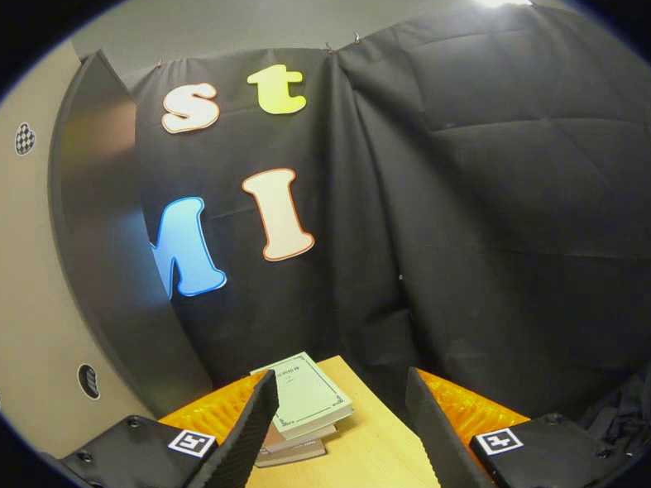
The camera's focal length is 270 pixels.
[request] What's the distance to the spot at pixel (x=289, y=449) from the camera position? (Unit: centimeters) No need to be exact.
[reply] approximately 39 cm
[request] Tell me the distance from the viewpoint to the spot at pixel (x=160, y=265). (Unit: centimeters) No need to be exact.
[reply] approximately 62 cm
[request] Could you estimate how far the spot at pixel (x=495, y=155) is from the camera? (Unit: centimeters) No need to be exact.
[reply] approximately 54 cm
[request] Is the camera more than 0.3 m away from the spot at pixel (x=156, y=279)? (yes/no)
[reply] yes
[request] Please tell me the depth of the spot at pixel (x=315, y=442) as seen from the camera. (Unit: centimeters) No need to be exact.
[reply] approximately 41 cm
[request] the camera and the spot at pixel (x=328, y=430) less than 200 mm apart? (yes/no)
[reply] no
